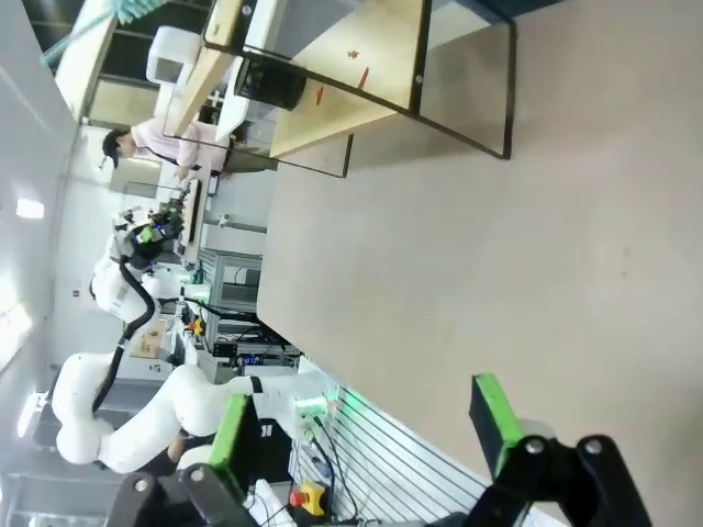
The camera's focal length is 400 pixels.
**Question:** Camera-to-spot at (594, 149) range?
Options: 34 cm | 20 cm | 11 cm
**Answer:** 34 cm

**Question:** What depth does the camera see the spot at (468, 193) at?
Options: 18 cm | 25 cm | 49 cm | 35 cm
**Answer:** 49 cm

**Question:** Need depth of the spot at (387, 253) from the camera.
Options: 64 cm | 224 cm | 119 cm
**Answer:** 64 cm

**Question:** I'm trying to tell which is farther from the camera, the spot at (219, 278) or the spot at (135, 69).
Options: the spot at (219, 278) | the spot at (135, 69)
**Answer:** the spot at (135, 69)

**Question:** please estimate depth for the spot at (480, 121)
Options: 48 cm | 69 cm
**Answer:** 48 cm

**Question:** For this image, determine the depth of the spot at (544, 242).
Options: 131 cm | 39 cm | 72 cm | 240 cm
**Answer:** 39 cm

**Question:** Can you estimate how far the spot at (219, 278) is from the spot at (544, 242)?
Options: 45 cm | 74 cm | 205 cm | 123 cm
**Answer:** 205 cm

